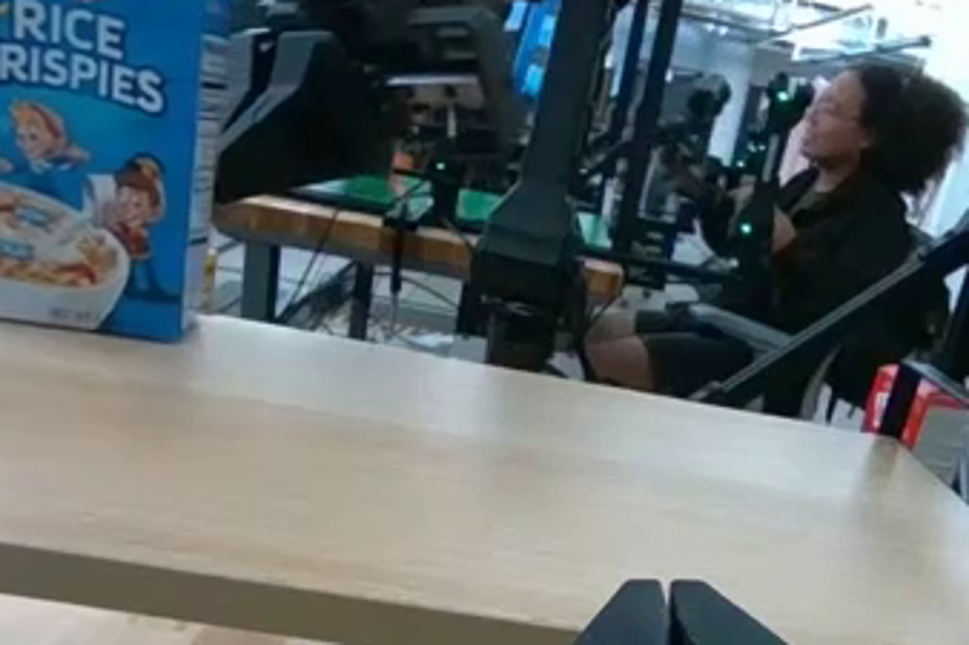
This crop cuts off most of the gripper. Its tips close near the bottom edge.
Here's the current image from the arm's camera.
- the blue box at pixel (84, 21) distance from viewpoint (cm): 27
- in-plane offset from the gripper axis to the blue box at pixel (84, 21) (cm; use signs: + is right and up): -16, 9
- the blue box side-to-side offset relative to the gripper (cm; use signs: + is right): -16
